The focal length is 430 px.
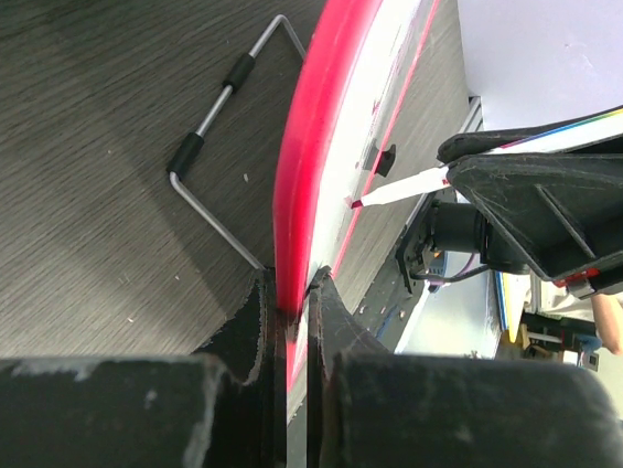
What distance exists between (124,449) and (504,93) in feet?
2.604

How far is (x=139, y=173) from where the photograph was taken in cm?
22.0

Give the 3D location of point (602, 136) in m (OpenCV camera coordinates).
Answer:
(0.120, -0.040, 0.179)

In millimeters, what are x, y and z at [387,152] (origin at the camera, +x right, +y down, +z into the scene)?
(77, -82, 439)

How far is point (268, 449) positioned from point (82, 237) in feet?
0.554

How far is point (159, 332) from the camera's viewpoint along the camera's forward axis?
0.237m

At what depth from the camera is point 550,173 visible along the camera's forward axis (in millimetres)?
180

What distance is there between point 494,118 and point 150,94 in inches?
26.52

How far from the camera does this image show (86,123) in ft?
0.641

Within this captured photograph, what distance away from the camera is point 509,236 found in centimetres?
20.5

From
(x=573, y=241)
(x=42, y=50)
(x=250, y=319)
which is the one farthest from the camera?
(x=573, y=241)

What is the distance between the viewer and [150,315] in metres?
0.232

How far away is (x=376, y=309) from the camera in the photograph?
1.529ft

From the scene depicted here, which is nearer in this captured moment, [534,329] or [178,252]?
[178,252]

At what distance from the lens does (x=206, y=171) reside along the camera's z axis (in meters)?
0.256

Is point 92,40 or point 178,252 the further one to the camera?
point 178,252

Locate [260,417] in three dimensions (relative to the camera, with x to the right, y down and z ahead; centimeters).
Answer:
(-0.6, 2.2, 5.3)

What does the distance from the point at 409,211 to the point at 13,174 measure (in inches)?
16.82

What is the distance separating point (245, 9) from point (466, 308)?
2.138ft

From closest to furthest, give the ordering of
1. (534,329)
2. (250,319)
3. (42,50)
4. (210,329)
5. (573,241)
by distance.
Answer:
(250,319) → (42,50) → (573,241) → (210,329) → (534,329)

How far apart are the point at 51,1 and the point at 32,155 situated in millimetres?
66

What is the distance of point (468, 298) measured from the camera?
77.2 centimetres

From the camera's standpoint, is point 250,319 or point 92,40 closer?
point 250,319
